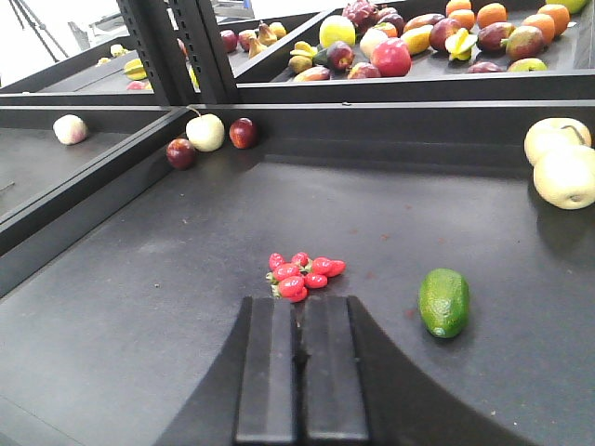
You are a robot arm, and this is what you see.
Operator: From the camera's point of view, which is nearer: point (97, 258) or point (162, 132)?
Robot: Point (97, 258)
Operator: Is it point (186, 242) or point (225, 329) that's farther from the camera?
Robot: Point (186, 242)
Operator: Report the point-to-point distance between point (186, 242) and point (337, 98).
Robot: 48.3 cm
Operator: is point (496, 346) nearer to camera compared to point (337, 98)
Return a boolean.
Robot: True
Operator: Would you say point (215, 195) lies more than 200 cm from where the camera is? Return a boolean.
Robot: False
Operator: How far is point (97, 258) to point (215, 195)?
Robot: 22.6 cm
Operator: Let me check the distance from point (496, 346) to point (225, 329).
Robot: 30.0 cm
